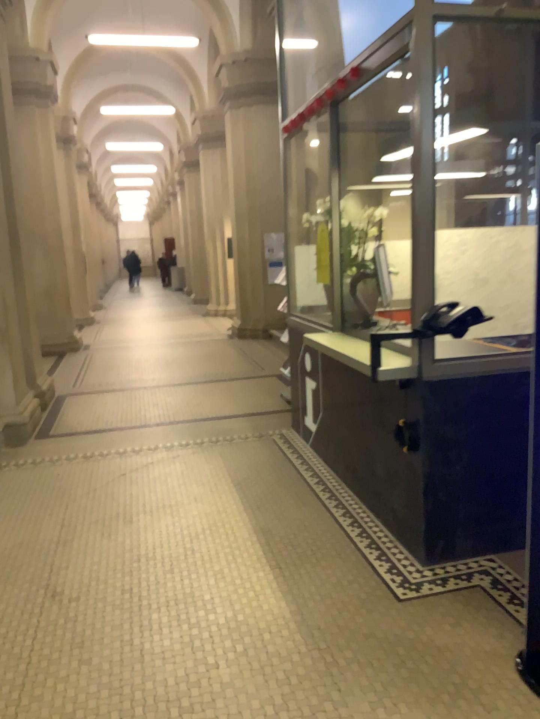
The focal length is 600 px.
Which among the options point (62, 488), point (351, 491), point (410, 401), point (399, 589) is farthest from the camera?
point (62, 488)

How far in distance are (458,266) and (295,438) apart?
2.50 m

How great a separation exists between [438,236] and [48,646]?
2392mm

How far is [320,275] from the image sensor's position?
13.6ft

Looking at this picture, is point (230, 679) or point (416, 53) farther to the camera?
point (416, 53)

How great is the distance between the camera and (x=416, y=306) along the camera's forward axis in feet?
8.94

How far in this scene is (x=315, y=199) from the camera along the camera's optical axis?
4.07m

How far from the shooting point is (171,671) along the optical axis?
2.23 m

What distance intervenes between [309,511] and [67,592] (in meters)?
1.40

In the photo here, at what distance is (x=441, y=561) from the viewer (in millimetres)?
2908

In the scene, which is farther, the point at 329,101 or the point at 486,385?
the point at 329,101

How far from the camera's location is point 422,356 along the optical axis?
273 cm

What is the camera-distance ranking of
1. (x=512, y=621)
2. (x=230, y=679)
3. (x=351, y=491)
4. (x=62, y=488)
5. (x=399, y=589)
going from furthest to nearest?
1. (x=62, y=488)
2. (x=351, y=491)
3. (x=399, y=589)
4. (x=512, y=621)
5. (x=230, y=679)

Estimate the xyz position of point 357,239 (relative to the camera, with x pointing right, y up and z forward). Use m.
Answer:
(0.64, 0.82, 4.39)

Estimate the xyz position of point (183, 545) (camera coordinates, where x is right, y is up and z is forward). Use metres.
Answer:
(-0.45, -1.02, 3.19)

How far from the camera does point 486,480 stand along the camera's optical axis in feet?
9.55

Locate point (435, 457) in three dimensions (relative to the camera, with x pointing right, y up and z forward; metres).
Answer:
(0.79, -0.50, 2.84)

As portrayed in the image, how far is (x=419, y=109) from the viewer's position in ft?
8.45

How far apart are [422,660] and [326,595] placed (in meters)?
0.54

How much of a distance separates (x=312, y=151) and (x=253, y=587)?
2752mm

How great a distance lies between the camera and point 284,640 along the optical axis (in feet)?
7.80

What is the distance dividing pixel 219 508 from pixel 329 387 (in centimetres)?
113

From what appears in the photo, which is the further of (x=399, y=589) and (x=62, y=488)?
(x=62, y=488)
